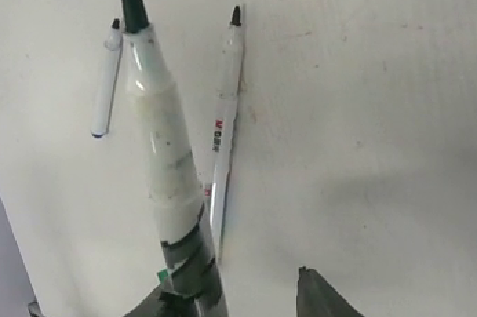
in this photo, which way does the white pen located at column 113, row 42 have to slide to end up at the slim pen located at column 232, row 51: right or left? Format: JSON
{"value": "right"}
Is advancing the gripper 10 inches too little to take its fingertips up to the white pen located at column 113, row 42? Format: JSON
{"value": false}
If the gripper moves 3 inches straight forward, do its fingertips undershoot the position level with the slim pen located at column 232, row 51? Format: JSON
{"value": true}
